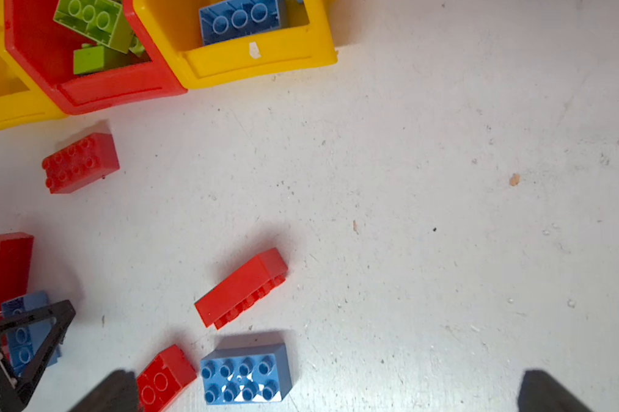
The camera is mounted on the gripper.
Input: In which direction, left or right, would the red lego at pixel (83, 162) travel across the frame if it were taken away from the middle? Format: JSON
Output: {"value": "left"}
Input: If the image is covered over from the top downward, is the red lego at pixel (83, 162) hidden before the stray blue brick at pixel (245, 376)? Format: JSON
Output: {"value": "yes"}
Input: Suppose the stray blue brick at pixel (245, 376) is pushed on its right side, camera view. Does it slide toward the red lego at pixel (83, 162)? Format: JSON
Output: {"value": "yes"}
